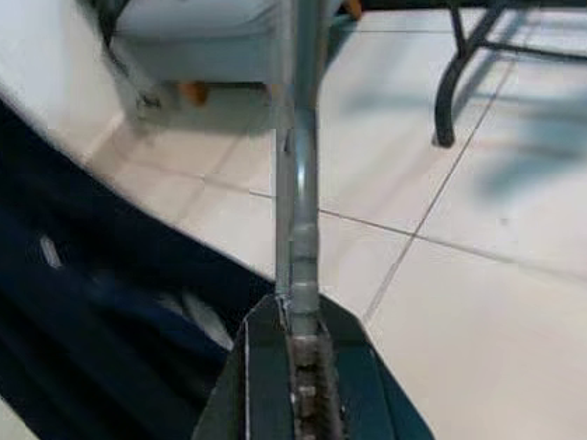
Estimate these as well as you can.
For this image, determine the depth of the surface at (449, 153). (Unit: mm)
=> Looks like 964mm.
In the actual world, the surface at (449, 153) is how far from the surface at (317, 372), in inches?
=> I'd say 36.5in.
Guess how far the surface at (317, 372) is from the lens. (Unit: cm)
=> Looks like 8.2cm.
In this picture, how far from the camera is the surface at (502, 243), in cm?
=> About 83.9cm.
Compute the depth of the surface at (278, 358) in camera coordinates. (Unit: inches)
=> Roughly 3.2in from the viewpoint.
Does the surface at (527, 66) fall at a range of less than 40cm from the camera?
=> No
